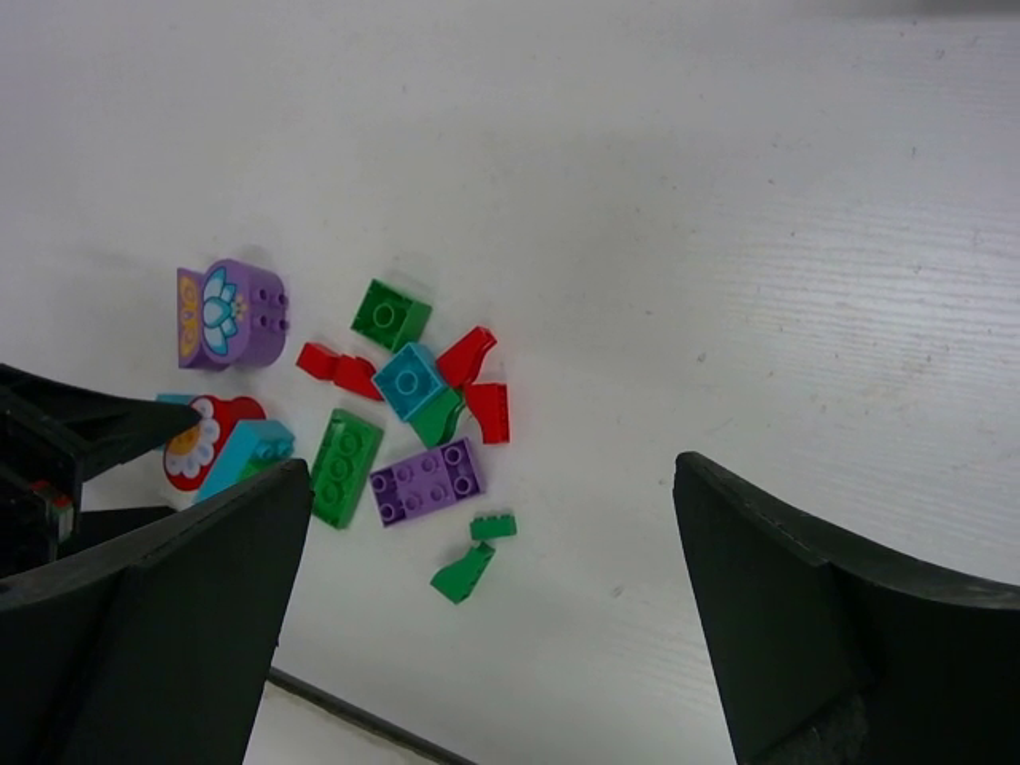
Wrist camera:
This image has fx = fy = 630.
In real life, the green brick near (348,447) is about 6.3 centimeters long.
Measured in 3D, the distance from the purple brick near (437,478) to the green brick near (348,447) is 6.8 centimeters.
